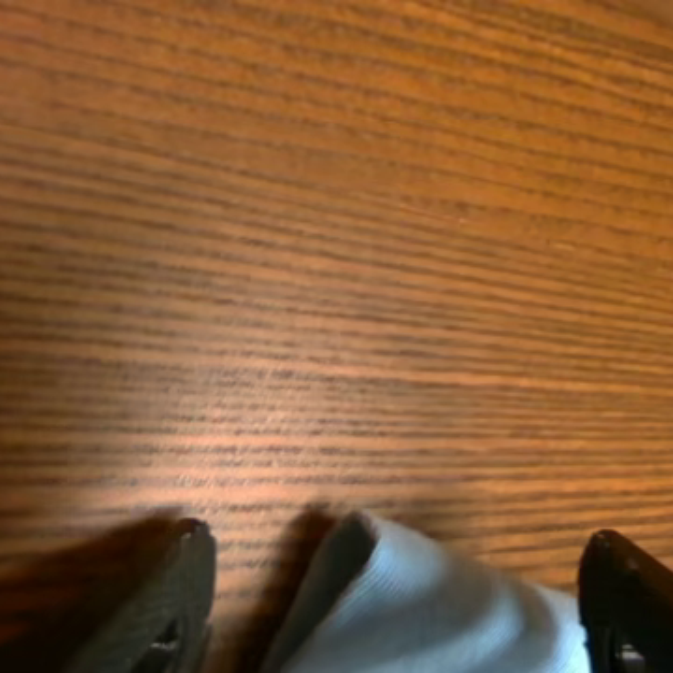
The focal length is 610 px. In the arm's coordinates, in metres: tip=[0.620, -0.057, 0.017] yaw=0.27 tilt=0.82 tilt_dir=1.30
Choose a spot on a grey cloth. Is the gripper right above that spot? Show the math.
Grey cloth: pixel (406, 608)
Where the gripper would land: (357, 543)
Offset right in the image ≈ 0.009 m
Offset up in the image ≈ -0.012 m
Image right, in the arm's axes = (cos(yaw), sin(yaw)) = (cos(0.27), sin(0.27)) = (0.964, 0.267)
Image up, in the arm's axes = (-sin(yaw), cos(yaw)) = (-0.267, 0.964)
Move = offset right × image right + offset up × image up = 0.009 × (0.964, 0.267) + (-0.012) × (-0.267, 0.964) = (0.012, -0.009) m
Goal = tip + move = (0.620, -0.057) + (0.012, -0.009) = (0.632, -0.066) m
Distance to move = √(0.012² + (-0.009)²) = 0.015 m
Lined up (within 0.02 m)? 0.015 < 0.02, so yes
